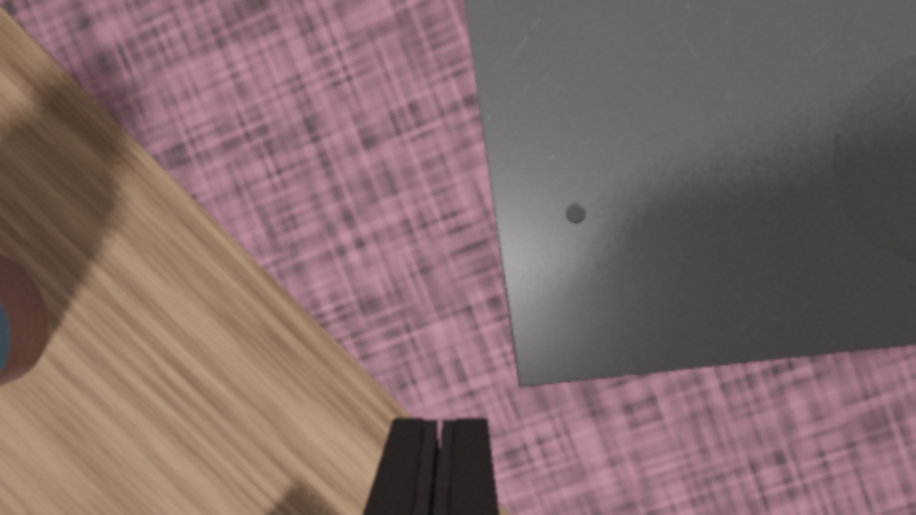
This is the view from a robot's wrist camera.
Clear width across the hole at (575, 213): 0.004 m
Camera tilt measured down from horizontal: 78°
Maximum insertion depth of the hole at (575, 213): 0.005 m
